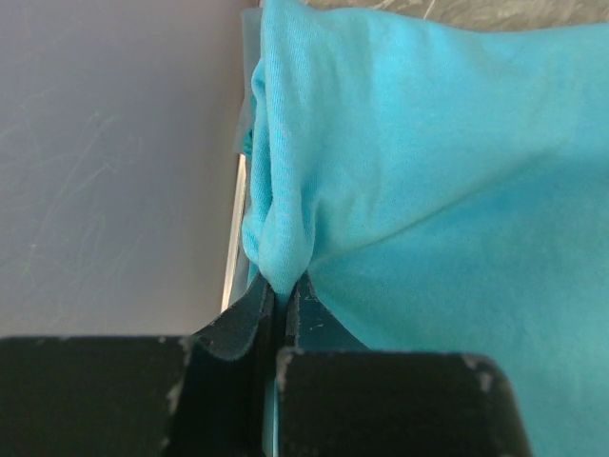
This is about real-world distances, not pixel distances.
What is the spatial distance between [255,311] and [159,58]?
234 mm

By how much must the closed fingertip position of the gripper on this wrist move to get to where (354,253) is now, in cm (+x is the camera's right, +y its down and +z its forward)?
(2.8, -0.8, 1.0)

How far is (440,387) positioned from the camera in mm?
31

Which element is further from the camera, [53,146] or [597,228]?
[53,146]

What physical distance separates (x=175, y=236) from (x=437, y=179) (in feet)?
0.723

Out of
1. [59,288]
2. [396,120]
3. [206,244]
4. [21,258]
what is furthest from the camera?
[206,244]

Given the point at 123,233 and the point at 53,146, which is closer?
the point at 53,146

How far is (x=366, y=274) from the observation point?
16.0 centimetres

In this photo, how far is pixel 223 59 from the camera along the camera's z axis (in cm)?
32.0

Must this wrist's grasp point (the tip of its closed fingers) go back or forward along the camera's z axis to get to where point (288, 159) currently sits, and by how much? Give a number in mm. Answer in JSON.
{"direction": "back", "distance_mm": 23}

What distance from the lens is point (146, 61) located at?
25.1 cm

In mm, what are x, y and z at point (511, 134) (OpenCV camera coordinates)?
(96, -44, 171)

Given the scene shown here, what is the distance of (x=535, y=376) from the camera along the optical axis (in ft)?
0.574

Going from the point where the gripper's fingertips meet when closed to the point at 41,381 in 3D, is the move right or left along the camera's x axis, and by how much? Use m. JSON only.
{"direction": "left", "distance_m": 0.016}

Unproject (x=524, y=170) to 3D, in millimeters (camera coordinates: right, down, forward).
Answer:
(104, -28, 173)

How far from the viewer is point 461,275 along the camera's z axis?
17.1cm

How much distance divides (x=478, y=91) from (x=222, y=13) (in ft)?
0.768

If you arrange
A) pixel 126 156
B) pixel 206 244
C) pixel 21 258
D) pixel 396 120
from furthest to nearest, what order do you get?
pixel 206 244 > pixel 126 156 > pixel 21 258 > pixel 396 120

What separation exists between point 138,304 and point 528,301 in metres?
0.261

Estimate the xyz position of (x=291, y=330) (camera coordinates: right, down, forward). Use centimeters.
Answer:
(-0.3, 2.3, 8.6)

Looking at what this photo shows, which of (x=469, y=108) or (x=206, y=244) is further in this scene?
(x=206, y=244)

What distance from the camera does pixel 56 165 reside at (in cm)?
20.9

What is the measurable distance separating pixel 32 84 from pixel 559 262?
10.92 inches

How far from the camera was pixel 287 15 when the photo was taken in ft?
0.431

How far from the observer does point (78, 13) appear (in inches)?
8.08

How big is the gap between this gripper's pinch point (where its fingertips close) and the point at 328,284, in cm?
1.8

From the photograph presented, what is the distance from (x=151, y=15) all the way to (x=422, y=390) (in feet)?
0.955
